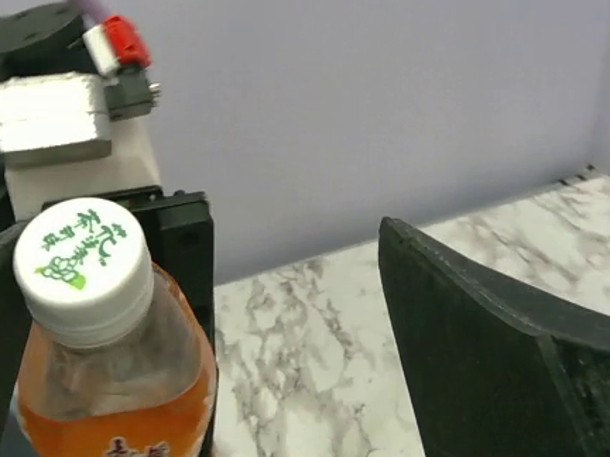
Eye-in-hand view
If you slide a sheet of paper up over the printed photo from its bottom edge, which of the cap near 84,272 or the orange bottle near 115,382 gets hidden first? the orange bottle
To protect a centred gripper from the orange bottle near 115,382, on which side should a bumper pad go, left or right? left
